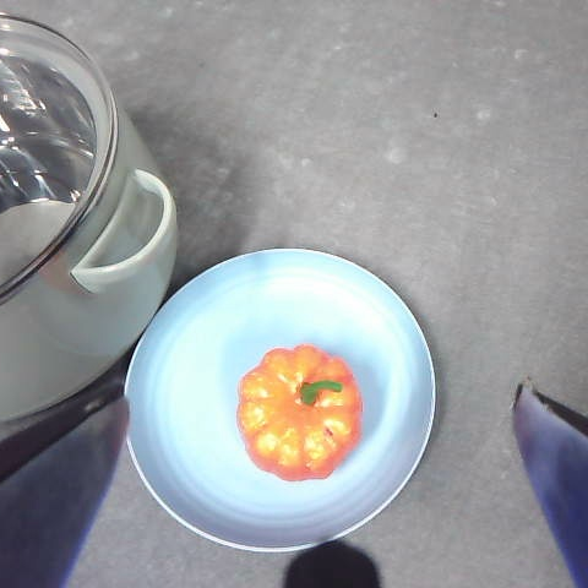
open gripper how much for the pumpkin? (Unit: centimetres) Just the number. -> 7
